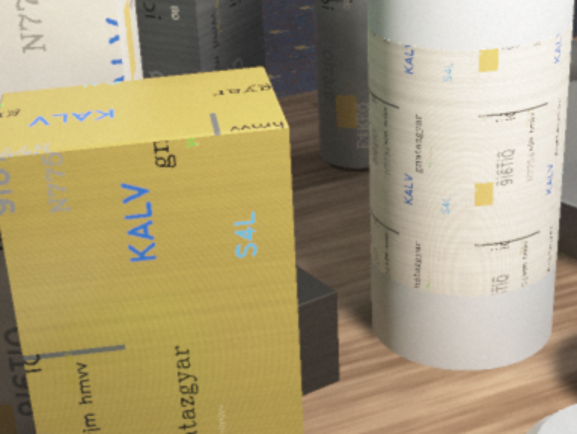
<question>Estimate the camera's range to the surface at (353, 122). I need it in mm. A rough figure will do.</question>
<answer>740 millimeters.</answer>
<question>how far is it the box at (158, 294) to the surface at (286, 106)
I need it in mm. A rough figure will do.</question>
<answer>500 millimeters.</answer>
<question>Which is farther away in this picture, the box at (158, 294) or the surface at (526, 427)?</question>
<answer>The surface at (526, 427).</answer>
